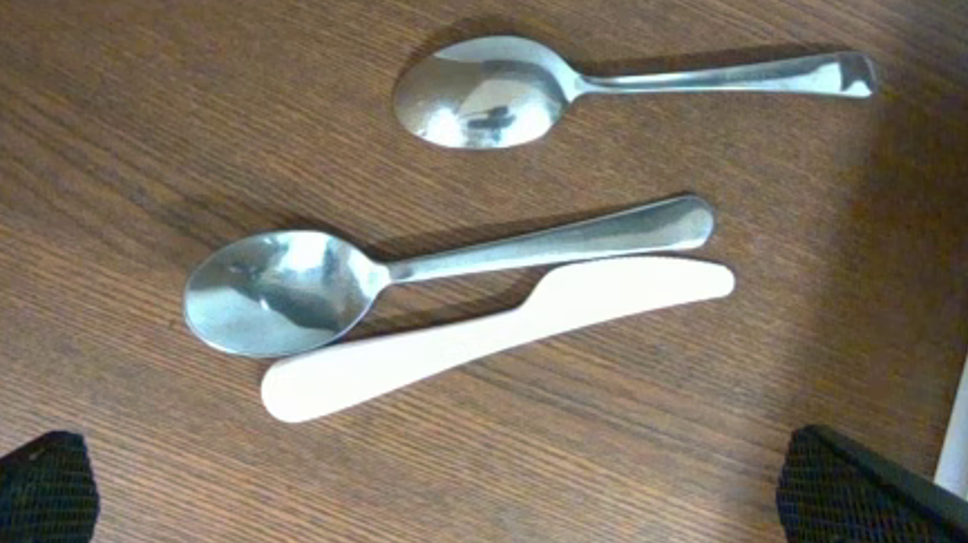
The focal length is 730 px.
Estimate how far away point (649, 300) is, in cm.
26.8
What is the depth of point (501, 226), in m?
0.27
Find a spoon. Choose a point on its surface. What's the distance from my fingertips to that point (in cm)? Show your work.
Where the fingertips would meet: pixel (437, 469), depth: about 9.5 cm
Spoon: pixel (285, 289), depth: about 24.1 cm
Forward = object depth - fingertip depth = 24.1 - 9.5 = 14.6 cm
Right of the fingertips: about -5.2 cm
Down from the fingertips: about -0.8 cm
Total distance = sqrt(forward^2 + right^2 + down^2) = sqrt(14.6^2 + (-5.2)^2 + (-0.8)^2) = 15.5 cm
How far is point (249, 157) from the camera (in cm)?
26.5
